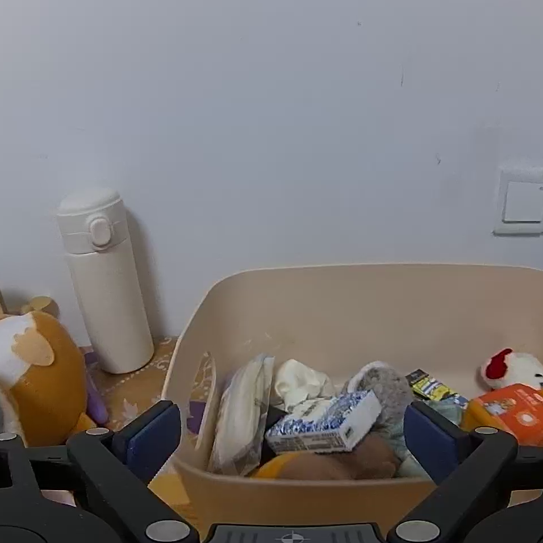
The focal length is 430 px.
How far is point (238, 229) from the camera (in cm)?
43.2
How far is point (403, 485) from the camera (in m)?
0.16
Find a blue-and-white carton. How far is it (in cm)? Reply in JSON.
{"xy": [323, 426], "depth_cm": 24.3}
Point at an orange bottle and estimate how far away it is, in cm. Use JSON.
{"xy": [519, 412], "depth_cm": 25.6}
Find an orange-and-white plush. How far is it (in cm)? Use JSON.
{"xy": [28, 372], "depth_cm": 27.1}
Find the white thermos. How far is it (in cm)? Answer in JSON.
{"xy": [107, 281], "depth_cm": 36.1}
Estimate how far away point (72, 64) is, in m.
0.31
